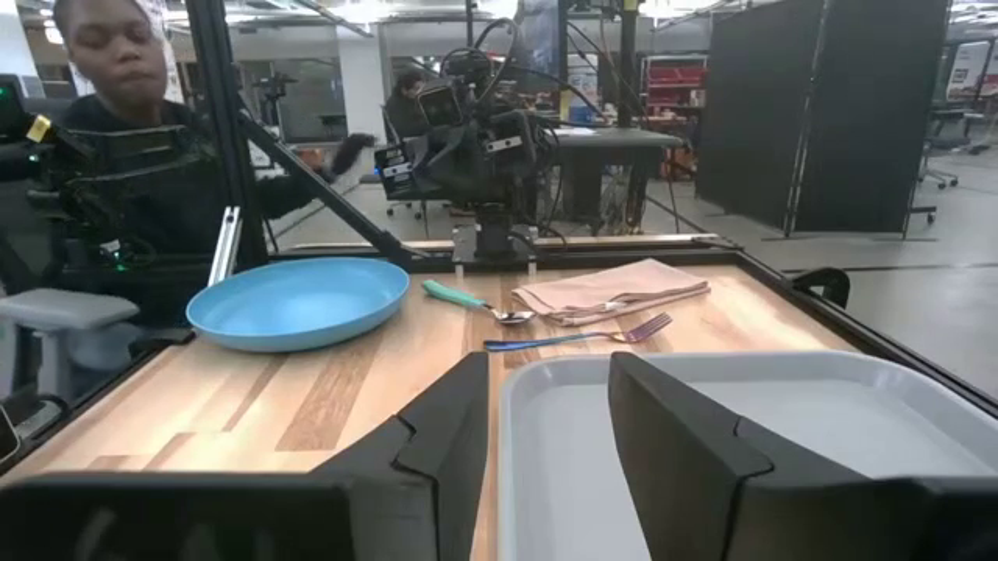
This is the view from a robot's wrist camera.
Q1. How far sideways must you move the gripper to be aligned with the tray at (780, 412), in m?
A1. 0.215 to the right

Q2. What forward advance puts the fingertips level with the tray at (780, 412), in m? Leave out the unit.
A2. 0.251

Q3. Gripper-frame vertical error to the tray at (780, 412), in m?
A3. 0.186 down

